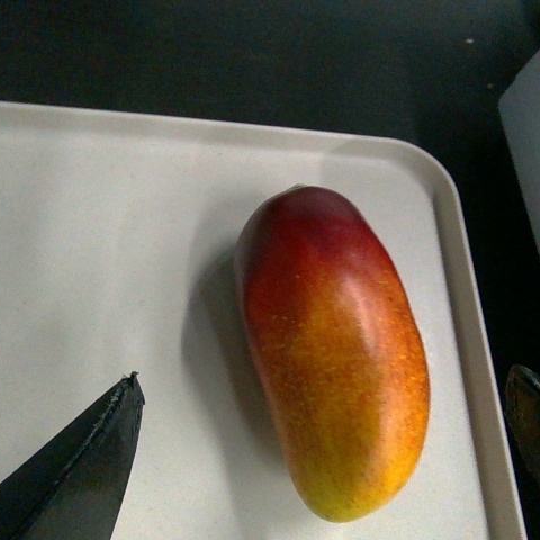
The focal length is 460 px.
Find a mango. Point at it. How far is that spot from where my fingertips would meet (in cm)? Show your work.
Where the fingertips would meet: at (321, 382), depth ≈ 10.0 cm
Mango: at (334, 349), depth ≈ 13.3 cm
Ahead = object depth - fingertip depth = 13.3 - 10.0 = 3.3 cm
Right of the fingertips ≈ 0.7 cm
Down from the fingertips ≈ -0.2 cm
Total distance = √(ahead² + right² + down²) = √(3.3² + 0.7² + (-0.2)²) = 3.4 cm
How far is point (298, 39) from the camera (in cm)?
26.2
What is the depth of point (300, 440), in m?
0.14
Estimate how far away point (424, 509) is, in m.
0.17
